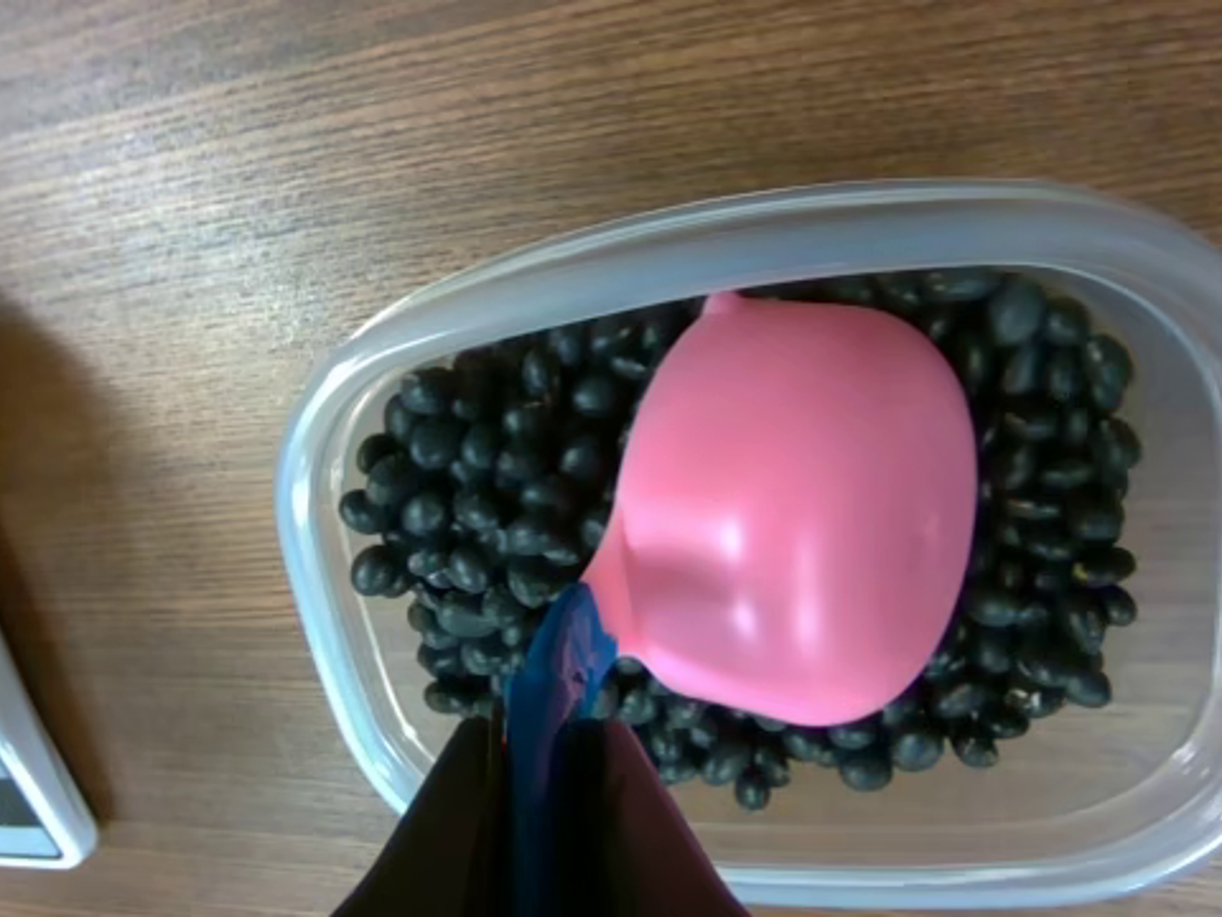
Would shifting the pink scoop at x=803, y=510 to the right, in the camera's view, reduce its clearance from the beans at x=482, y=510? No.
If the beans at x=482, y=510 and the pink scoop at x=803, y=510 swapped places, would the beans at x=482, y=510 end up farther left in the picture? No.
